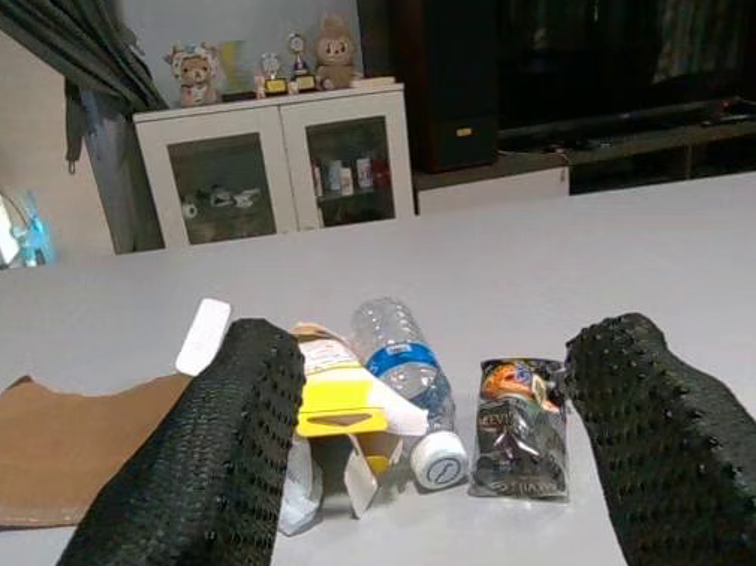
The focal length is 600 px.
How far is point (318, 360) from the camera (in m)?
0.323
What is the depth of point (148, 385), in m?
0.448
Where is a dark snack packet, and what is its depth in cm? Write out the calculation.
Position in the image: (523, 427)
Edges: (476, 428), (566, 428)
Apparent span = 566 - 476 = 90 px
True span ≈ 4.7 cm
Depth = focal length * true span / apparent span = 600 * 4.7 / 90 = 31.3 cm
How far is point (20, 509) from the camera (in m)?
0.332
